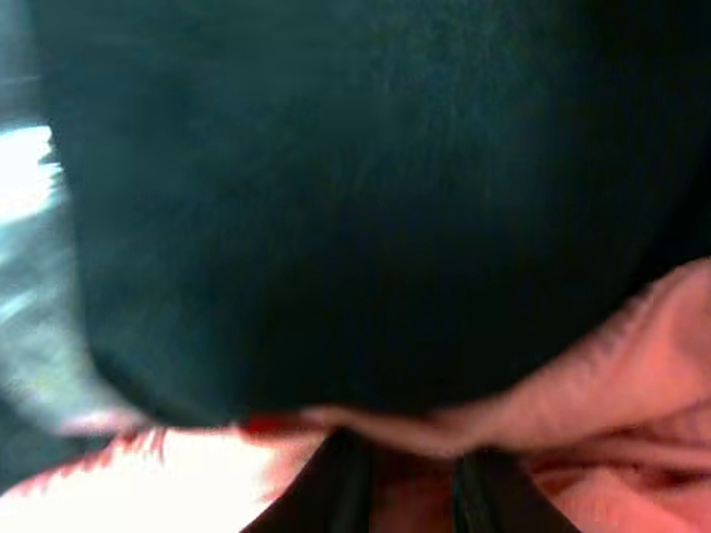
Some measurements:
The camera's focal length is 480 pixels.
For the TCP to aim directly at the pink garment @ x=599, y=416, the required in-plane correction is 3.1 cm right and 1.6 cm up.
